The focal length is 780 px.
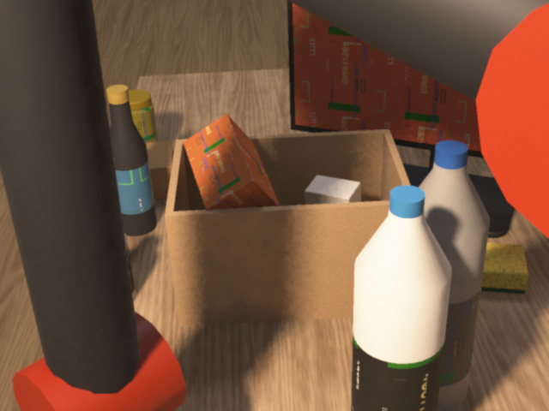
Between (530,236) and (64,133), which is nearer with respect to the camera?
(64,133)

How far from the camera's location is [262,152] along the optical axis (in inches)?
43.08

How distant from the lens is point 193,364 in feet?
3.11

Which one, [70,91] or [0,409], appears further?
[0,409]

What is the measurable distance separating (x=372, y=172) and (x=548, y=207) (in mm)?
795

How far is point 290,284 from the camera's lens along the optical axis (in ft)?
3.21

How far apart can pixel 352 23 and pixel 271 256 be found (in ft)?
2.03

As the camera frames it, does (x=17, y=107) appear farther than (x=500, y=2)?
Yes

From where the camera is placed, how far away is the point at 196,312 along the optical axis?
39.27 inches

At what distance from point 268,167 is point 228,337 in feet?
0.85

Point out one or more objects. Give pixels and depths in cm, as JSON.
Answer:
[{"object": "bottle", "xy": [130, 166], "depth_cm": 112.8}, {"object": "box", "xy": [228, 168], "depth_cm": 94.2}]

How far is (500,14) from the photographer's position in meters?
0.31

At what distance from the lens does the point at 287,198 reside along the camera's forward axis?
1.14m

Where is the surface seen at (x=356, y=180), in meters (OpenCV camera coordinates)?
(0.118, -0.037, 1.124)

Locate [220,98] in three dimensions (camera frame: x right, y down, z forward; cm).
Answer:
(-11.4, -22.3, 162.0)

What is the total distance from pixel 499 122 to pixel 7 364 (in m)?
2.19

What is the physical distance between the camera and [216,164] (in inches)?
37.57

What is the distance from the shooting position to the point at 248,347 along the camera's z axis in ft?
3.18
